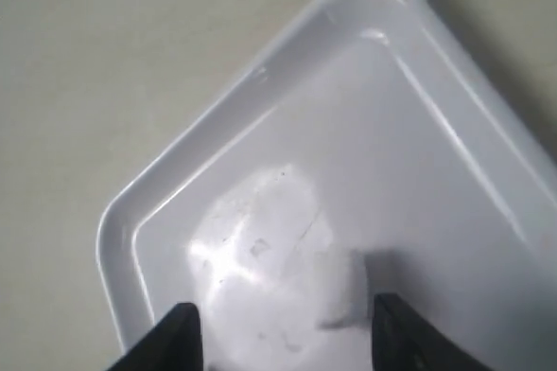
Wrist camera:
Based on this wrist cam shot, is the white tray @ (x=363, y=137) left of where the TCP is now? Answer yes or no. no
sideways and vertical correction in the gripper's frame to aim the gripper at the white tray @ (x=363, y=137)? 2.8 centimeters to the right, 3.9 centimeters up
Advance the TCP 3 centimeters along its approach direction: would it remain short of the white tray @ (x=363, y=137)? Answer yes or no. yes
